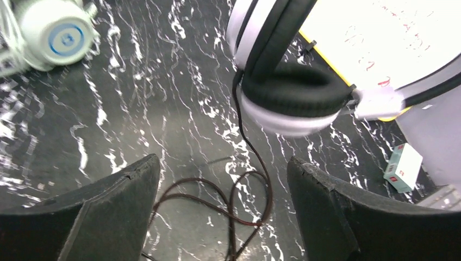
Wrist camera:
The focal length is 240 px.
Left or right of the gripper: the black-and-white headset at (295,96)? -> right
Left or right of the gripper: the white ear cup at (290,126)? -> right
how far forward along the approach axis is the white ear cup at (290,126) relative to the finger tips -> 5.4 centimeters
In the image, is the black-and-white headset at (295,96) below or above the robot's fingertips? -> above
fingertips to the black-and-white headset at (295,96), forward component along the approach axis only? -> 6.3 centimeters
